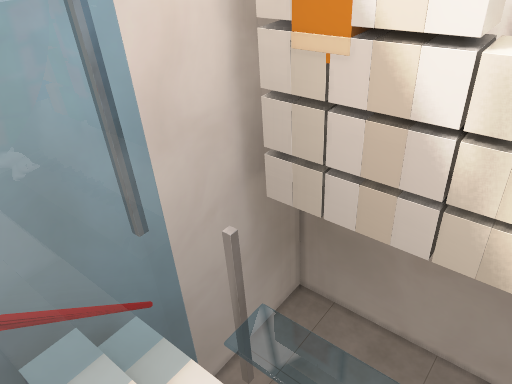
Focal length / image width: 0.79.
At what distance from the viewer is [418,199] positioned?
1.250m

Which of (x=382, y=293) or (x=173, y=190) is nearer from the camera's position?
(x=173, y=190)

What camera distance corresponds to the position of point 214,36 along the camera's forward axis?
4.448 feet

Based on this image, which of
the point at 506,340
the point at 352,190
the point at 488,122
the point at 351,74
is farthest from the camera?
the point at 506,340

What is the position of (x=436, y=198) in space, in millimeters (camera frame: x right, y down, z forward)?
(527, 19, 1184)

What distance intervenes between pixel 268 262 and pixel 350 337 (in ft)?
2.027

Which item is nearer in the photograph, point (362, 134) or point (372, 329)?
point (362, 134)

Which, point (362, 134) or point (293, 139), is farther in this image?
point (293, 139)

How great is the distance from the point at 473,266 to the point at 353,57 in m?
0.713

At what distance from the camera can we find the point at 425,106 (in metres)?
1.079

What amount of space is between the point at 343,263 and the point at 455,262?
39.04 inches

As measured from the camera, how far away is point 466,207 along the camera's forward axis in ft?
3.734

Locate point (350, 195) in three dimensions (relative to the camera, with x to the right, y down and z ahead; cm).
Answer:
(32.3, 1.2, 138.4)

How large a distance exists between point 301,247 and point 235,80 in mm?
1193

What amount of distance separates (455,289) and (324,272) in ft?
2.380

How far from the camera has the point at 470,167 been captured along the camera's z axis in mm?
1078

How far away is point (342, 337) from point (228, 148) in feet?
4.213

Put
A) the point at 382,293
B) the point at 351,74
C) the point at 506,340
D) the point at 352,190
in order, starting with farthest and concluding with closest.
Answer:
the point at 382,293, the point at 506,340, the point at 352,190, the point at 351,74

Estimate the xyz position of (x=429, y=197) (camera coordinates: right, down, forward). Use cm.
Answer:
(51.3, 1.6, 119.7)

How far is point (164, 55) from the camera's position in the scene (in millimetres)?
1223

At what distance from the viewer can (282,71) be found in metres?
1.322

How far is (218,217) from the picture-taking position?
1683 millimetres

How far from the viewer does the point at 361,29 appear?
1153mm
